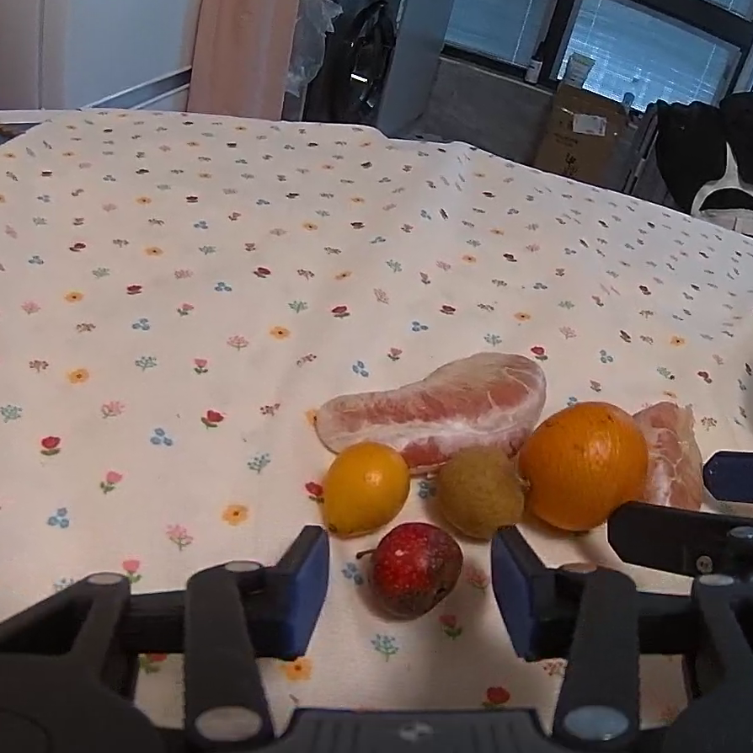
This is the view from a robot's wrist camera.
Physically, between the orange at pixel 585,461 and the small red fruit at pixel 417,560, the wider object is the orange.
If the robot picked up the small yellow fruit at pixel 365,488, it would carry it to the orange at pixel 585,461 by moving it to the right in the frame.
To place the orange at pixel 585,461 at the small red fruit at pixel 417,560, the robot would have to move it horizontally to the left in the image.
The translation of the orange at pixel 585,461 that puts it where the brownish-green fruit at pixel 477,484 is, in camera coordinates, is 1.3 in left, 0.3 in down and 0.1 in forward.
